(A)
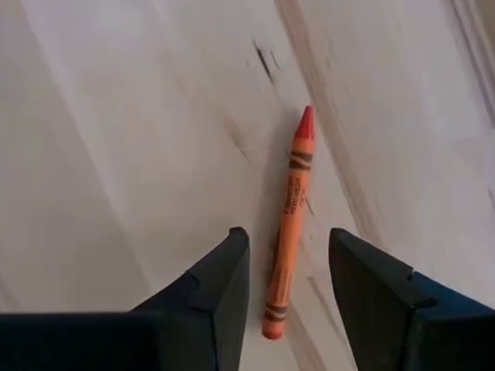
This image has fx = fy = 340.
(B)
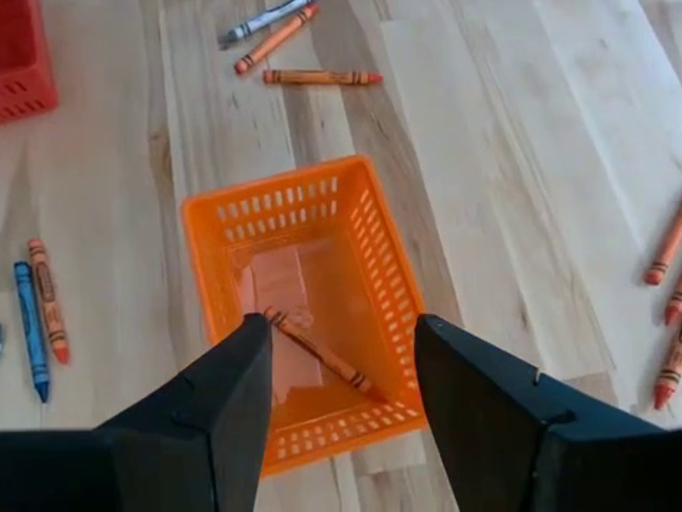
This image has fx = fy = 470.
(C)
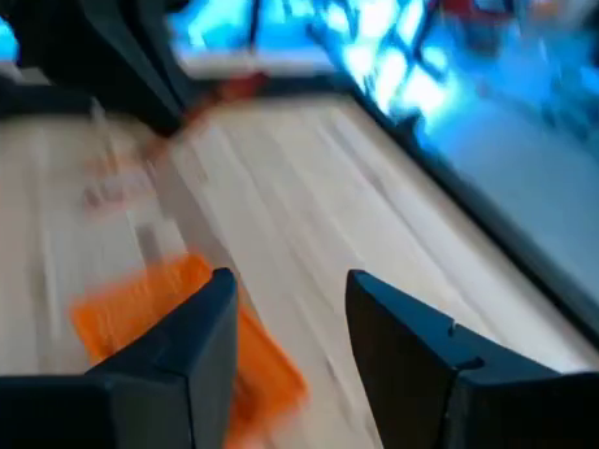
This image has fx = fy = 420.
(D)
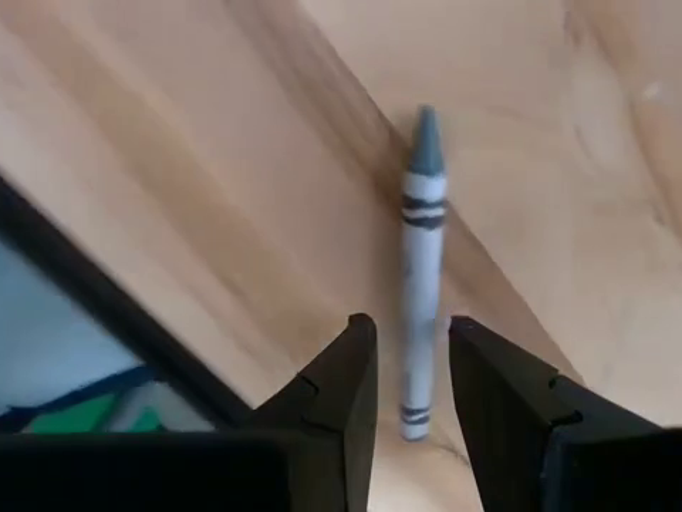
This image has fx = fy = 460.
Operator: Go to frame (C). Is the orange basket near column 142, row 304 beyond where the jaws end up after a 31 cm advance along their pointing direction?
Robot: no
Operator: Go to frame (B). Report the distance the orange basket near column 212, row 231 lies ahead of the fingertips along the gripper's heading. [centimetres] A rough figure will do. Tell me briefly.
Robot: About 18 cm along the axis.
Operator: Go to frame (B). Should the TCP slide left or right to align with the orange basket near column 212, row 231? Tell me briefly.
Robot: Left, that's it.
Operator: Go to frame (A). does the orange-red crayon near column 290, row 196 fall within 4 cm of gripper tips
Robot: yes
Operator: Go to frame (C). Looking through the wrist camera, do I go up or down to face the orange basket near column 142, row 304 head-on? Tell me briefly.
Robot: Go down.
